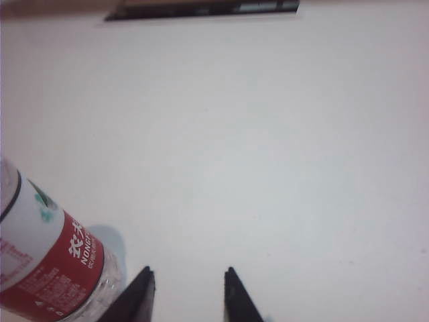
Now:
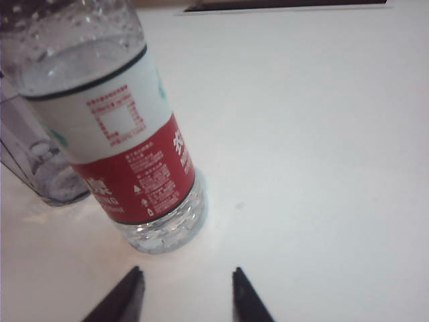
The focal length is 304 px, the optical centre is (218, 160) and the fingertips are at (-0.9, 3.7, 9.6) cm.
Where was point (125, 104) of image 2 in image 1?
[4, 252]
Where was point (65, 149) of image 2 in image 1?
out of view
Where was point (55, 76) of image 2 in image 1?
out of view
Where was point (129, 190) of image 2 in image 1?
[32, 306]
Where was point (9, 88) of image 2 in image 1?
out of view
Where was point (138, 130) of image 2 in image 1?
[25, 264]
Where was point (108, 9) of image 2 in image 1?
out of view
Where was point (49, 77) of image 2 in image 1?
out of view
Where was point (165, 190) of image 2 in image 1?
[69, 293]
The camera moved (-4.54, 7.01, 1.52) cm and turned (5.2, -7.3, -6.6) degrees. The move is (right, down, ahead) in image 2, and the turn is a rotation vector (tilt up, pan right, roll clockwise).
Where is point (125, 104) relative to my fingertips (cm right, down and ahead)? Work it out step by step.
In image 1: (4, 252)
Lens distortion: small
Corrected for the turn = (4, 252) rotated by (-5.2, 7.3, 6.6) degrees = (43, 252)
Shift in y = 252 - 104 = 148 px
Pixels from centre = 252 - 160 = 92 px
Depth = (focal length * move down - pixels from centre * move ahead) / shift = (304 * 7.01 - 92 * 1.52) / 148 = (2131.04 - 139.84) / 148 = 1991.2 / 148 = 13.5 cm
Right of the camera = (x - centre x) * depth / focal length = (125 - 218) * 13.5 / 304 = -4.1 cm
Down from the camera = (y - centre y) * depth / focal length = (104 - 160) * 13.5 / 304 = -2.5 cm
Offset = (right, down, depth) - fingertips = (-4.1, -2.5, 13.5) - (-0.9, 3.7, 9.6) = (-3.2, -6.2, 3.9) cm
Between the fingers? no
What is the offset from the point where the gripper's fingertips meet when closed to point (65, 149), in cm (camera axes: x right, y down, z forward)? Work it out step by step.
In image 1: out of view, so can't triangulate
Estimated depth ~ 14.6 cm
Right of the camera = (x - centre x) * depth / focal length = (65 - 218) * 14.6 / 304 = -7.3 cm
Down from the camera = (y - centre y) * depth / focal length = (149 - 160) * 14.6 / 304 = -0.5 cm
Offset = (right, down, depth) - fingertips = (-7.3, -0.5, 14.6) - (-0.9, 3.7, 9.6) = (-6.4, -4.2, 5.0) cm
Between the fingers? no
